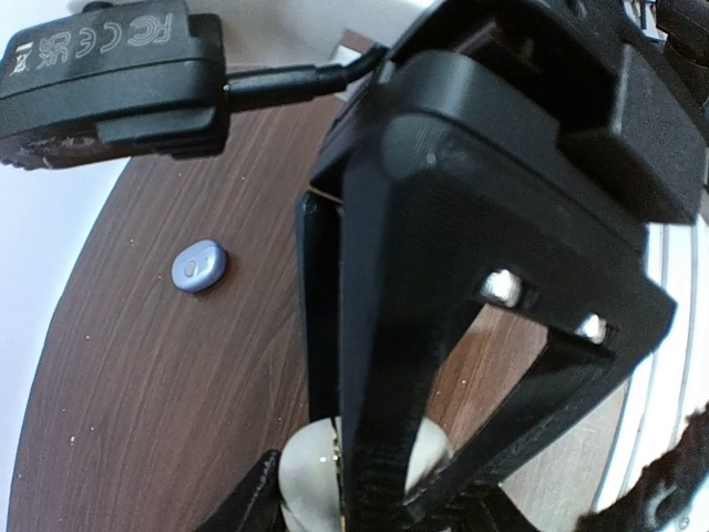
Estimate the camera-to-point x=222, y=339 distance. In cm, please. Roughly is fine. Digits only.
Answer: 33
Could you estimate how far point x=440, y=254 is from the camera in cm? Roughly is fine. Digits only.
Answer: 4
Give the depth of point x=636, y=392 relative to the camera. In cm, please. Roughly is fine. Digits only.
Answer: 21
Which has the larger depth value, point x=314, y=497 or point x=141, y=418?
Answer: point x=141, y=418
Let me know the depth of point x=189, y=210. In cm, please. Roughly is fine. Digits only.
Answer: 41
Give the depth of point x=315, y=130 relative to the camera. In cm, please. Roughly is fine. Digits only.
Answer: 39
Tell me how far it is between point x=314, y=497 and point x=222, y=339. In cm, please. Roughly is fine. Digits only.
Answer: 28
